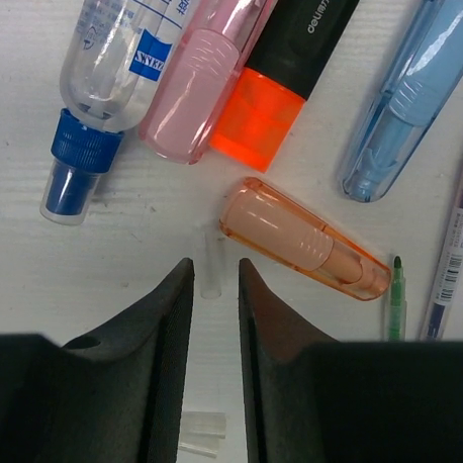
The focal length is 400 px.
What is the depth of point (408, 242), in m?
0.184
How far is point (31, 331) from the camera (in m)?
0.190
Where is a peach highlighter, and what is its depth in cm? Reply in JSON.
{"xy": [304, 241], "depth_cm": 16.6}
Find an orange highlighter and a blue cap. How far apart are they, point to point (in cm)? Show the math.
Orange highlighter: at (276, 79), depth ~ 14.2 cm
Blue cap: at (87, 144), depth ~ 13.8 cm
Offset in the image plane ~ 7.1 cm
Depth offset = 14.2 - 13.8 = 0.4 cm
Straight-line distance = sqrt(offset in the image plane**2 + depth offset**2) = sqrt(7.1**2 + 0.4**2) = 7.1 cm
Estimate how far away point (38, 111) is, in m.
0.157
